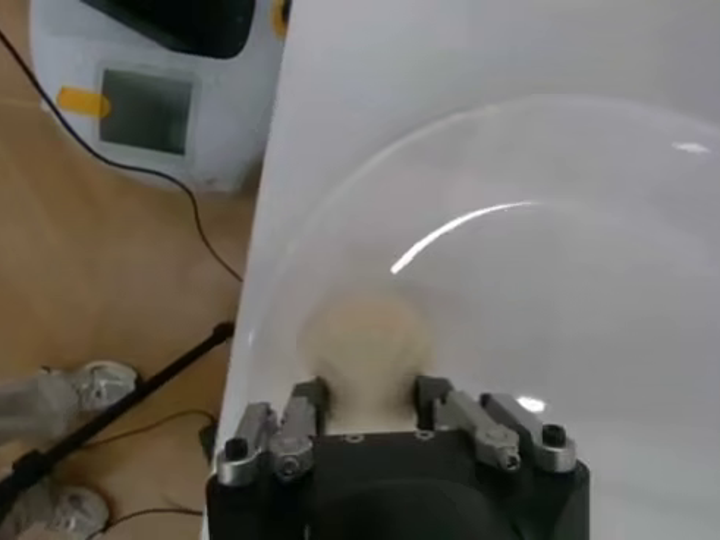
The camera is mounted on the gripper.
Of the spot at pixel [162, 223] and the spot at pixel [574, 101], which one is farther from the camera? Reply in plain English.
The spot at pixel [162, 223] is the more distant one.

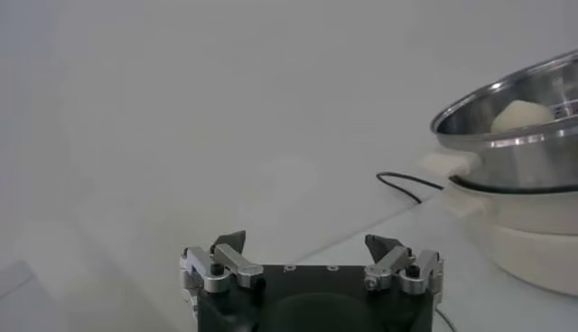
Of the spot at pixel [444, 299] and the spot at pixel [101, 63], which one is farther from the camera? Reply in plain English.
The spot at pixel [101, 63] is the more distant one.

